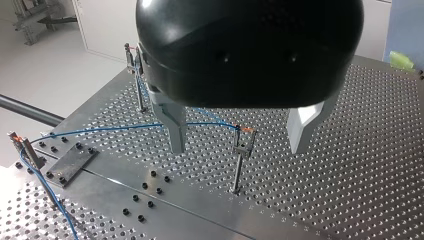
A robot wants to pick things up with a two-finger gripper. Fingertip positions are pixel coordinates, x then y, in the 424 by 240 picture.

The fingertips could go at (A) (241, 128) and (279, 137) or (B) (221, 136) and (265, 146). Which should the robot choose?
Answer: B

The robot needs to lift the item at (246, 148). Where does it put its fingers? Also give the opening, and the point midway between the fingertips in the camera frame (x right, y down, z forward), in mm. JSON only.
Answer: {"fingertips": [[226, 139], [260, 145]], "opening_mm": 56, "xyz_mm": [47, 26, 500]}

